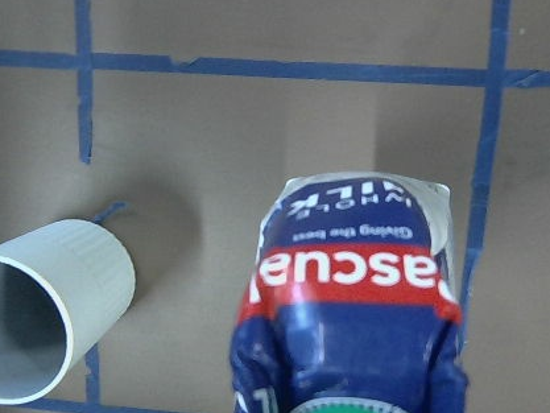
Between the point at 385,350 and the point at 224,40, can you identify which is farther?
the point at 224,40

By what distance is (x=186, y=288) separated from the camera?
1.319 ft

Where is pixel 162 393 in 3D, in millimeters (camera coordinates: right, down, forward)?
(-77, 129, 421)

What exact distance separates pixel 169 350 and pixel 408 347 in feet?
0.996

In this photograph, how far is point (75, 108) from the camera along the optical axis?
386mm

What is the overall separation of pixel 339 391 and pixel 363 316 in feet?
0.059

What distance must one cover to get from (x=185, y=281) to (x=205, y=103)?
0.380ft

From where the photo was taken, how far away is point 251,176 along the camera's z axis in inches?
14.92

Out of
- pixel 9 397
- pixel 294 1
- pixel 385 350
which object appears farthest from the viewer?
pixel 294 1

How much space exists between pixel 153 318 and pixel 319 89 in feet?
0.609

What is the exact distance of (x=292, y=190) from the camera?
0.190 meters

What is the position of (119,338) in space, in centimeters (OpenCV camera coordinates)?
(-10.5, 8.9, 41.7)

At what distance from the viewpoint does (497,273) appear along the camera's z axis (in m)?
0.370

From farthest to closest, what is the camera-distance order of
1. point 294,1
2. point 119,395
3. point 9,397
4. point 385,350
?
point 119,395 → point 294,1 → point 9,397 → point 385,350

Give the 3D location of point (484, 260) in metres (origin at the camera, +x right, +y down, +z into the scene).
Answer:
(0.127, 0.033, 0.369)

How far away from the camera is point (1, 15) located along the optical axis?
380mm

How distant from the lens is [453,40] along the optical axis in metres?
0.346

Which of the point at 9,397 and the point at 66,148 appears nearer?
the point at 9,397

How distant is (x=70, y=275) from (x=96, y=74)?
128 millimetres

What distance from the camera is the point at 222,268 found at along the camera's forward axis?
39.5 cm

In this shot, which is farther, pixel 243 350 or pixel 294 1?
pixel 294 1

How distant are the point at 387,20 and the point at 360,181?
0.201 m

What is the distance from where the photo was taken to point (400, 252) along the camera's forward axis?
151 millimetres
